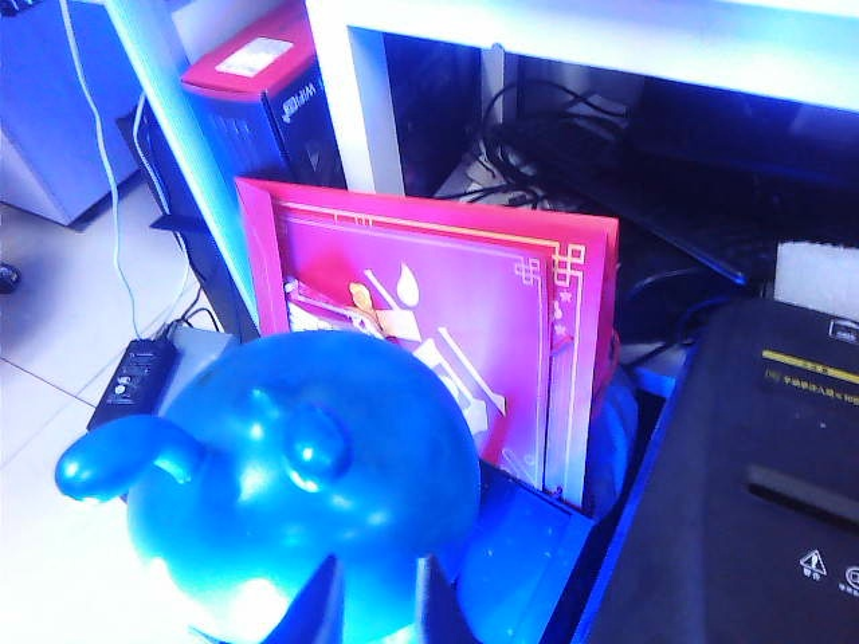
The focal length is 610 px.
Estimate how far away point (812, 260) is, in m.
0.490
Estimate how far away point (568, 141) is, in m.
0.836
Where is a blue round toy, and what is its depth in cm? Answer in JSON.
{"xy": [314, 446], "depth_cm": 23.7}
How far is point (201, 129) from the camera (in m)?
0.637
